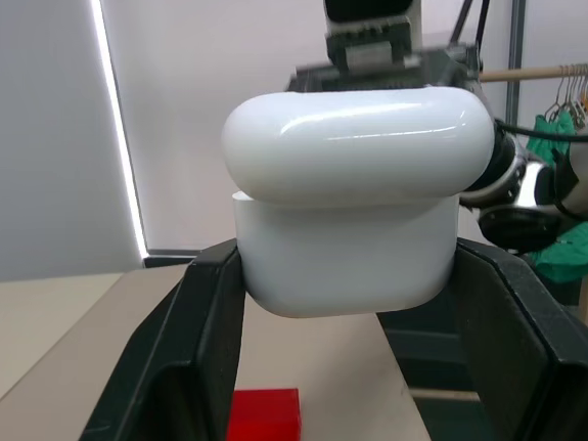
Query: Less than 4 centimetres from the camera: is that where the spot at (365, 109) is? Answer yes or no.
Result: No
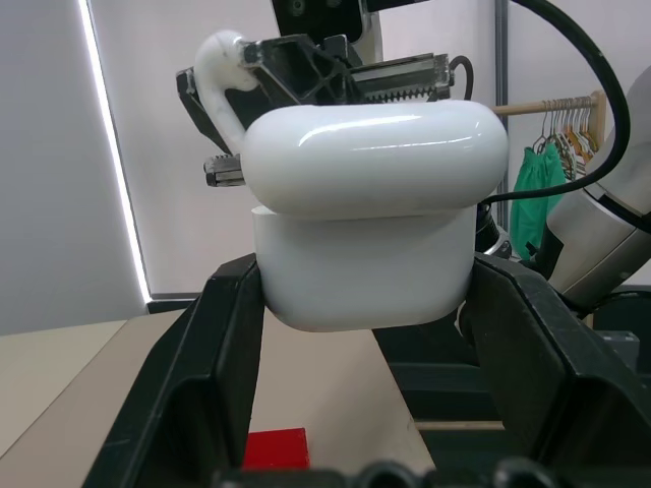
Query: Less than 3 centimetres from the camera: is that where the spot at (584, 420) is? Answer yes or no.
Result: No
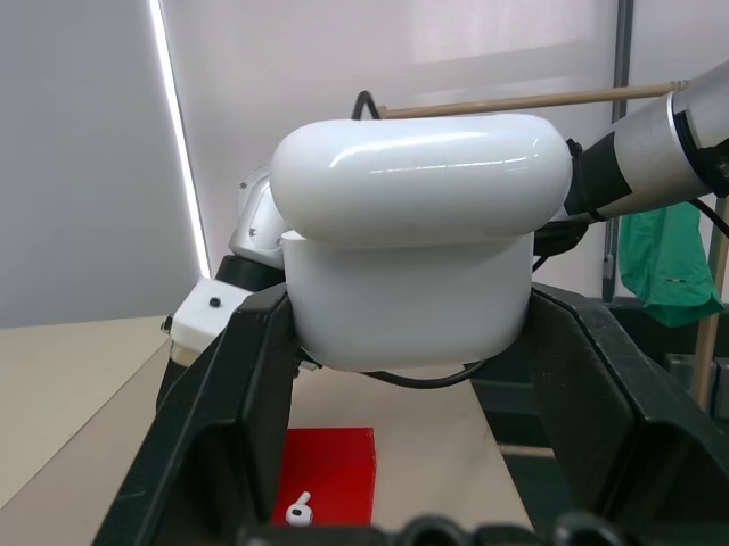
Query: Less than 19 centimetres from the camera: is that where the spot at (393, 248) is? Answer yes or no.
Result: Yes
